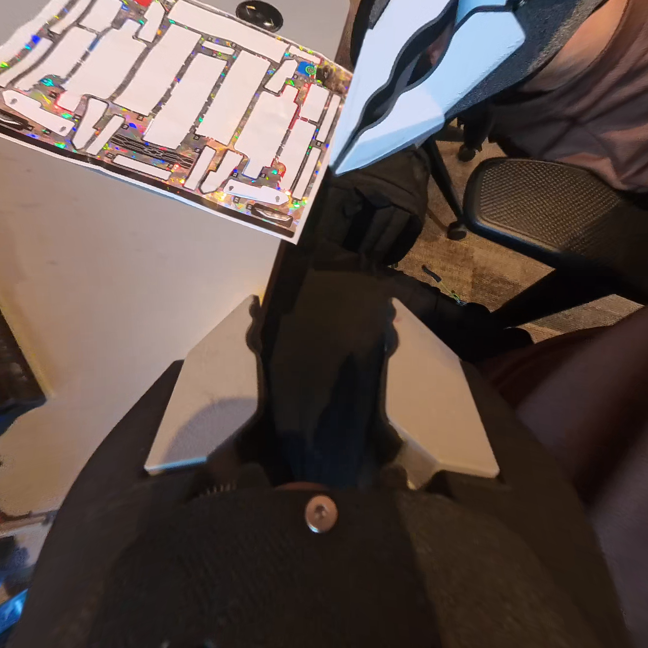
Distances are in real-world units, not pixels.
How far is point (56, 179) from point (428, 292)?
0.296 meters

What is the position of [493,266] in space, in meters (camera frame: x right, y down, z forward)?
(0.652, -0.223, 1.046)

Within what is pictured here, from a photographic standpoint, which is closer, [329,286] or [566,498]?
[566,498]

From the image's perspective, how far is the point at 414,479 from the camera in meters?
0.068

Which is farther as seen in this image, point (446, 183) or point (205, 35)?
point (446, 183)

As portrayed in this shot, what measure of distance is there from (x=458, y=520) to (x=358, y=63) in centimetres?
19.6

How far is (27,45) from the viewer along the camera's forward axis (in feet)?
0.547

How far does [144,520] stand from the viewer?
52 millimetres

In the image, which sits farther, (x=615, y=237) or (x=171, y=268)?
(x=615, y=237)

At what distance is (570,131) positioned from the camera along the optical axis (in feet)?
0.714

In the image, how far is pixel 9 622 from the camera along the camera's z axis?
96 mm

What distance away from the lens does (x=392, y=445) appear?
7.1cm

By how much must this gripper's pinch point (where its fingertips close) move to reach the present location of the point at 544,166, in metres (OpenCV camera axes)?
(0.180, -0.114, 0.070)

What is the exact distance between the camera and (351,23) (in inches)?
50.94

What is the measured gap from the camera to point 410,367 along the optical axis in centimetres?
8.8

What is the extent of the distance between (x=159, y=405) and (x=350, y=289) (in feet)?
0.705

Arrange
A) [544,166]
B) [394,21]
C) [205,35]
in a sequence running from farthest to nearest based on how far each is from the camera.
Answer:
[544,166] → [205,35] → [394,21]

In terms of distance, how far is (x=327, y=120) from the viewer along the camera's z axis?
19.6cm

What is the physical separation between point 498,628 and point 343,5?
1.195 feet

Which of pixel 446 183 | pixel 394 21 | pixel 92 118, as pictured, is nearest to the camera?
pixel 394 21

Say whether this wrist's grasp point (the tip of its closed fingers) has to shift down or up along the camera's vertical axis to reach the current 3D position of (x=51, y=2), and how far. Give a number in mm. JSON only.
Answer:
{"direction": "up", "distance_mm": 195}

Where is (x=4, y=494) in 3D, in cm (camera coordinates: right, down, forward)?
(-13.3, 7.1, 11.3)

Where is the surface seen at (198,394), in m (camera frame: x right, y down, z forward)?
(-0.036, 0.020, 0.078)

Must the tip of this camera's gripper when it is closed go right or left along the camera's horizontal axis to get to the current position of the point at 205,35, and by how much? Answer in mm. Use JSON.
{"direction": "left", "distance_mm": 85}

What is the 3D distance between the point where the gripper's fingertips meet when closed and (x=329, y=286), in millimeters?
117

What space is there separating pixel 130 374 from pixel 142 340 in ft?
0.057

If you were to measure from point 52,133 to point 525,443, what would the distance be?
26.3cm
